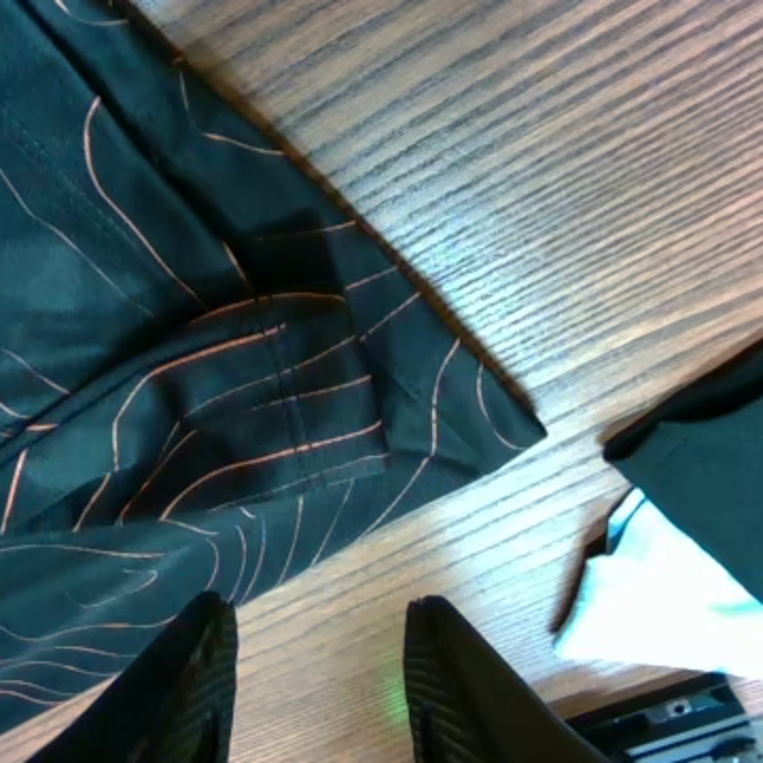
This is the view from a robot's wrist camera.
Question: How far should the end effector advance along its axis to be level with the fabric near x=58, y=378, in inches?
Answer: 3.0 inches.

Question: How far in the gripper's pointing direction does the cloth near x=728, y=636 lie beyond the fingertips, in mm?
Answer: 133 millimeters.

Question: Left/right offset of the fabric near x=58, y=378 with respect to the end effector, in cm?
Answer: Left by 6.2 centimeters.

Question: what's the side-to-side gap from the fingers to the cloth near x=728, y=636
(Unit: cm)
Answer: Right by 16.2 centimeters.

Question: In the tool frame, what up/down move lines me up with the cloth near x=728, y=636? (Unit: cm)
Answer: Down by 13.4 centimeters.

